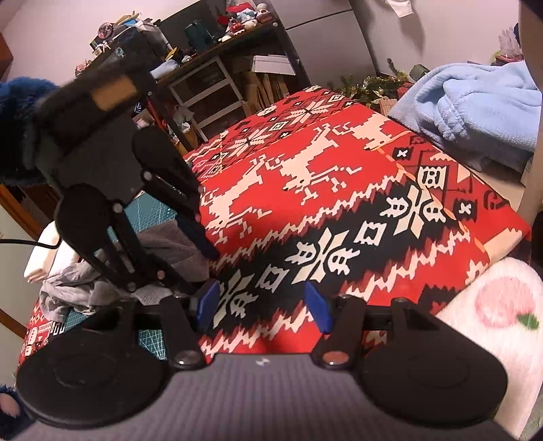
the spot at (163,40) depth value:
56.8 inches
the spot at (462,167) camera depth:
7.5 inches
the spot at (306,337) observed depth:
6.7 inches
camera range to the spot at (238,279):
9.4 inches
